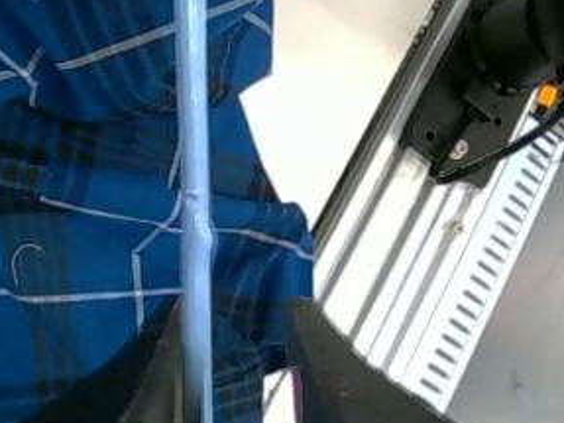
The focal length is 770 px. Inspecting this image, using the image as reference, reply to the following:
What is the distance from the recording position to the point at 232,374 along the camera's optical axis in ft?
1.328

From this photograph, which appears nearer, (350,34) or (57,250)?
(57,250)

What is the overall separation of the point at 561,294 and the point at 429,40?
0.203 metres

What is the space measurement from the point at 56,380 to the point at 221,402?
0.089 metres

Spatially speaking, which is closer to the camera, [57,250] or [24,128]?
[24,128]

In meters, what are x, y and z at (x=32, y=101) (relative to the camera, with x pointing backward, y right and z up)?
(-0.342, -0.113, 0.050)

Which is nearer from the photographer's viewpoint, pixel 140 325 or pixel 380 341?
pixel 140 325

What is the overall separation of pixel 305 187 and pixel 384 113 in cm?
8.1

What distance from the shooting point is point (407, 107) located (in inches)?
20.16

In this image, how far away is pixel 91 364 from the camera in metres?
0.379

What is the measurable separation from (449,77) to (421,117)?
0.035 metres

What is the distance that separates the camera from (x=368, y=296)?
0.491 meters

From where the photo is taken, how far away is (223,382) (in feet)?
1.324

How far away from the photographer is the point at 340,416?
8.5 centimetres

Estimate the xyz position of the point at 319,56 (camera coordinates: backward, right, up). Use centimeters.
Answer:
(-49.4, 2.4, 10.0)

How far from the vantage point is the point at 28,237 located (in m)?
0.377

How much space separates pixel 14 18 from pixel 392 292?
29.6cm

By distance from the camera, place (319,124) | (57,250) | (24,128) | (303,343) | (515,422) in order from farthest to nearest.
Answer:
(515,422)
(319,124)
(57,250)
(24,128)
(303,343)

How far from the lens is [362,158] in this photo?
1.657 feet

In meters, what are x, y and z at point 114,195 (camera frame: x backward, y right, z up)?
(-0.360, -0.079, 0.007)

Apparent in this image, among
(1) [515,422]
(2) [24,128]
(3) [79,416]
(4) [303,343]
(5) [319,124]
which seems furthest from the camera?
(1) [515,422]

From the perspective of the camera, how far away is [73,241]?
38.8 cm

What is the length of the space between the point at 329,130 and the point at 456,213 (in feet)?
0.349
